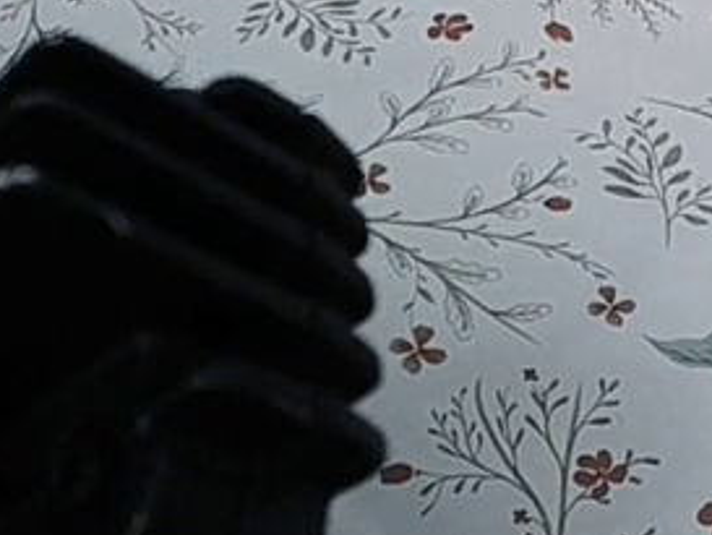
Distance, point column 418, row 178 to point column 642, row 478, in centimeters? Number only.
11.4
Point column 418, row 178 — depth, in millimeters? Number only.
272
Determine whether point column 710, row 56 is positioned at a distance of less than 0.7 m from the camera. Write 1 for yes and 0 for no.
1
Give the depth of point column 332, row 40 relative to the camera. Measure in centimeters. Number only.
31.6
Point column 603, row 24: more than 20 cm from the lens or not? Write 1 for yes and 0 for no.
1
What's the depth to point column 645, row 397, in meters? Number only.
0.220
